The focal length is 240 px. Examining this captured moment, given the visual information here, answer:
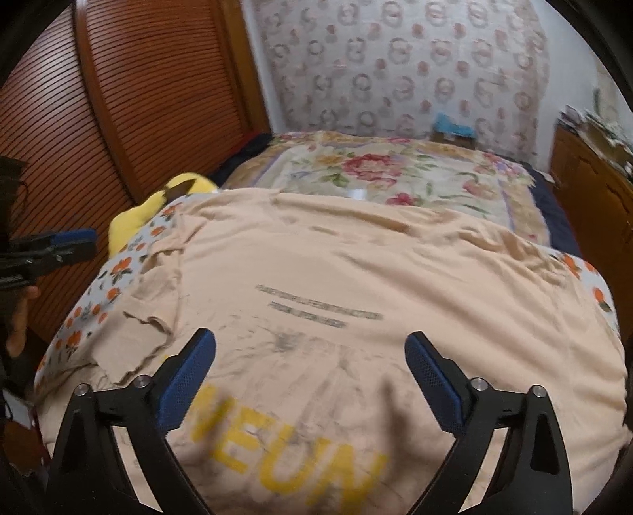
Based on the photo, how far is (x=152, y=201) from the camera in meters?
0.502

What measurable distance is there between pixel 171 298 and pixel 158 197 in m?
0.429

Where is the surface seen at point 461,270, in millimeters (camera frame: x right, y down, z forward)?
(124, 7, 173)

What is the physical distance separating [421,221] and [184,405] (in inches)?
9.14

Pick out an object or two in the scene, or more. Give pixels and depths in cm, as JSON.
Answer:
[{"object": "T-shirt", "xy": [356, 277], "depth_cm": 19.2}, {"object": "yellow lettering", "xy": [280, 446], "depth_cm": 11.3}]

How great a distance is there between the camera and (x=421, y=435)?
10.2cm

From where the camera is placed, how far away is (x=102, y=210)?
1.953 ft

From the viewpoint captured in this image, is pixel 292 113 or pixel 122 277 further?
pixel 292 113

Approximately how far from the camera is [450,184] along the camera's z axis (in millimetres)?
762

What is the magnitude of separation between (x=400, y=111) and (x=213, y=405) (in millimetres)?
1974

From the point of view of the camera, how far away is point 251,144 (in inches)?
43.10

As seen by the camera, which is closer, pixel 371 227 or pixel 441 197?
pixel 371 227

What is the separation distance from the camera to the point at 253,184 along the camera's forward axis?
890 mm

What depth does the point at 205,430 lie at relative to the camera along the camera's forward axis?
0.123m

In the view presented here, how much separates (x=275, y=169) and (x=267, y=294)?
867mm

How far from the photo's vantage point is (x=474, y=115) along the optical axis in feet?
3.988

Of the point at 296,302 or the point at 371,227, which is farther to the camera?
the point at 371,227

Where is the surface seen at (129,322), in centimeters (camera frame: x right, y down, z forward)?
(-18.9, 6.2, 19.9)
